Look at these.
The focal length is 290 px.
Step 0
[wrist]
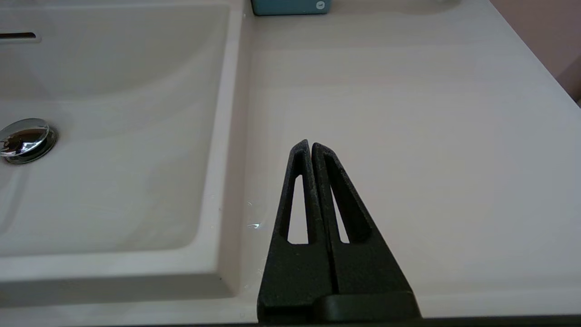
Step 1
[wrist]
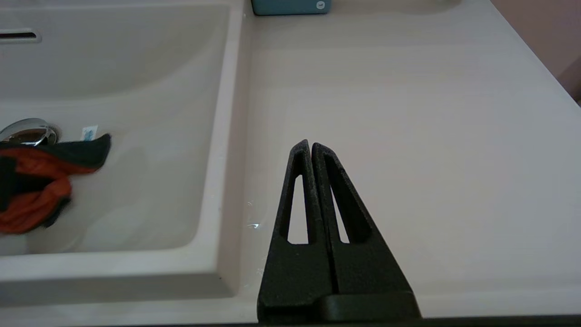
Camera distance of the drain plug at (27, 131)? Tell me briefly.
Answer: It's roughly 38.3 cm from the lens.
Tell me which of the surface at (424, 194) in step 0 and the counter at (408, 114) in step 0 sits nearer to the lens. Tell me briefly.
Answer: The surface at (424, 194) in step 0, by the look of it.
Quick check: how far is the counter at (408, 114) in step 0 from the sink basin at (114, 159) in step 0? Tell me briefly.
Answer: About 35.6 cm.
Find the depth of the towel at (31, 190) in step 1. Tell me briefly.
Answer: It's about 29.1 cm away.
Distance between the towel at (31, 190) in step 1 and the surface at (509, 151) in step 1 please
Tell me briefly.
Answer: 49.1 cm
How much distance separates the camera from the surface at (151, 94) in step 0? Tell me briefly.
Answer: Its depth is about 40.8 cm.
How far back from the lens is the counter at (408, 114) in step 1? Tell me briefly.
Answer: I'd say 33.0 cm.
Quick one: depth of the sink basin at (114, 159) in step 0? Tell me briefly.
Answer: 35.8 cm from the camera.
